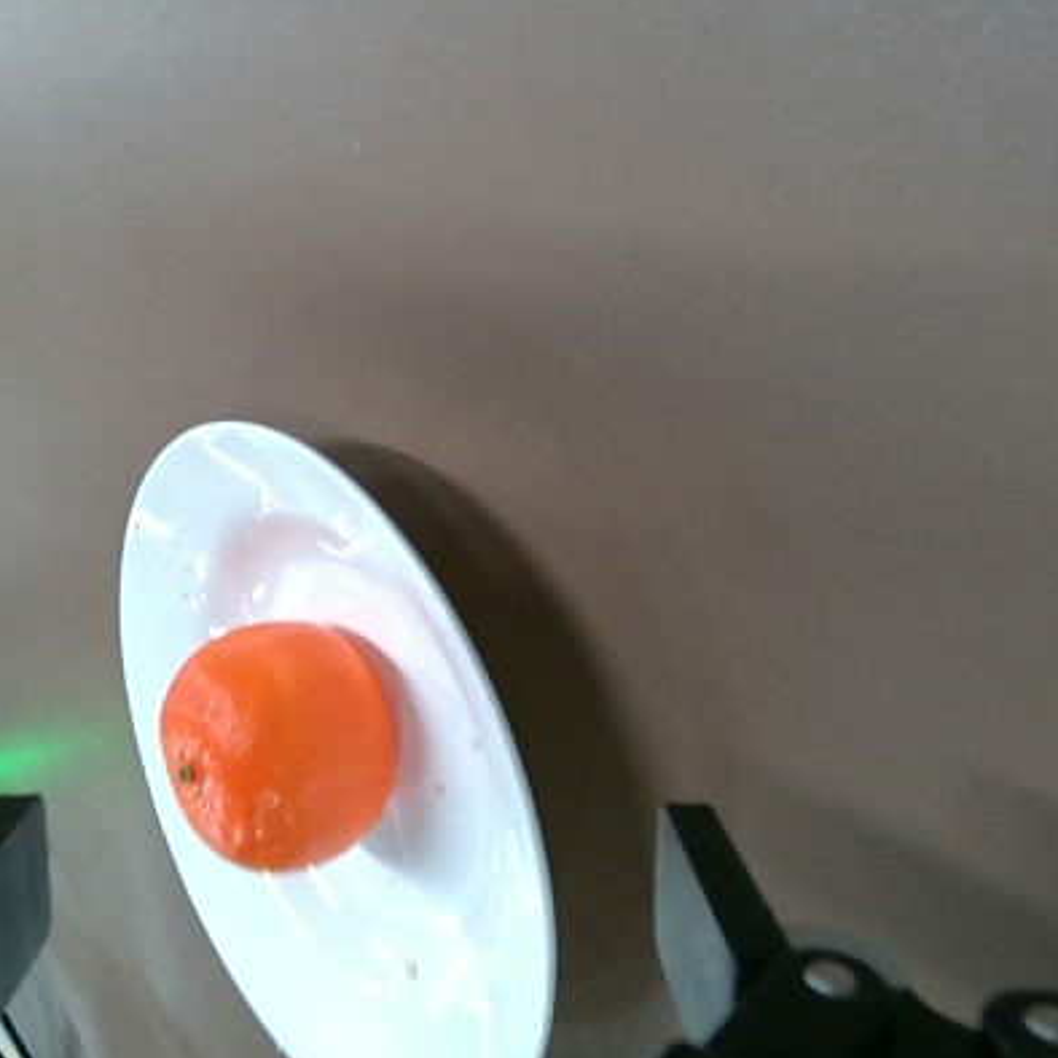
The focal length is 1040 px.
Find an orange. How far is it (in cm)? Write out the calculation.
Position in the image: (277, 718)
Endpoints: (279, 624), (279, 868)
Apparent size = 868 - 624 = 244 px
Actual size ~ 6.9 cm
Depth = focal length * actual size / apparent size = 1040 * 6.9 / 244 = 29.4 cm
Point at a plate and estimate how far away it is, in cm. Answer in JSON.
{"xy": [398, 965], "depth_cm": 33.3}
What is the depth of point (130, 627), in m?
0.393
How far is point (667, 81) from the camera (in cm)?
21.4
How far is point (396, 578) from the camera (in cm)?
27.7
